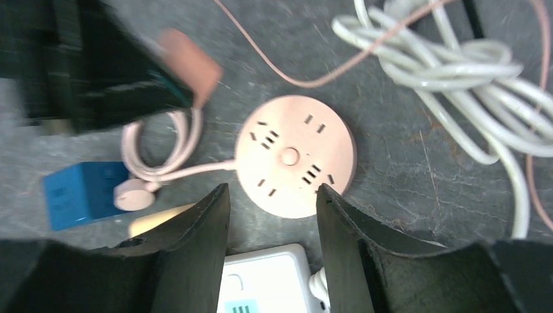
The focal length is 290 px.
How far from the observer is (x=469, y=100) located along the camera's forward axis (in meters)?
0.17

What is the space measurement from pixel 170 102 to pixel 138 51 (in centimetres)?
4.0

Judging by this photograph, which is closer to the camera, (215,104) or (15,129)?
(215,104)

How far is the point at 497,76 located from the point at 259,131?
16.4 cm

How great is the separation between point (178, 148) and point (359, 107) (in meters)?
0.18

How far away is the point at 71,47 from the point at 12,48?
0.02m

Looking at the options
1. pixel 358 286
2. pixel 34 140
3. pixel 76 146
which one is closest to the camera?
pixel 358 286

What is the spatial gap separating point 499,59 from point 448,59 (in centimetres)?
2.7

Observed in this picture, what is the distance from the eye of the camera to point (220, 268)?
0.389 feet

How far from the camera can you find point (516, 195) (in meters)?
0.19

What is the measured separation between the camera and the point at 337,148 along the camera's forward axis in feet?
0.72

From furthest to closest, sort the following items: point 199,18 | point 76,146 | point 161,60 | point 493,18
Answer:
point 76,146 > point 199,18 > point 493,18 > point 161,60

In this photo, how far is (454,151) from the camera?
0.717ft

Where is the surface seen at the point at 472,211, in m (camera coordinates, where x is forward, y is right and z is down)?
(0.214, 0.147, 0.042)

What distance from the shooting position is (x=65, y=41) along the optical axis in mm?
132

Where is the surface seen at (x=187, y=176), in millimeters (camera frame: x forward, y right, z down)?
(303, -94, 21)

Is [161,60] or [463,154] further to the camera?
[463,154]

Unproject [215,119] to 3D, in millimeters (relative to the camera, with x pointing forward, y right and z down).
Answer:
(293, -63, -38)

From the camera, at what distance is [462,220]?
0.709 ft

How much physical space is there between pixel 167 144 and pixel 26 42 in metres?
0.20

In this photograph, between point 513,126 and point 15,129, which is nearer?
point 513,126

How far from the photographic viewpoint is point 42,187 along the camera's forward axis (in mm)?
386

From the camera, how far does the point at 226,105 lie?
288 millimetres
